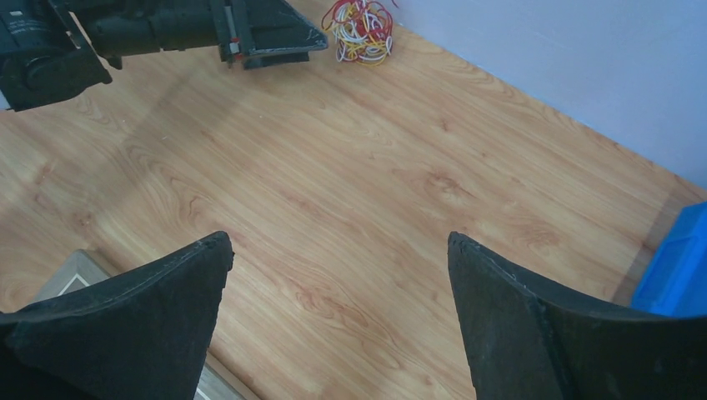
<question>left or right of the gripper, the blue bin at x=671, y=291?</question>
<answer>Right.</answer>
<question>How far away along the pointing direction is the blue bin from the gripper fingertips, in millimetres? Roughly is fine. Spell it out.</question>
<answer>Fifty-five millimetres.</answer>
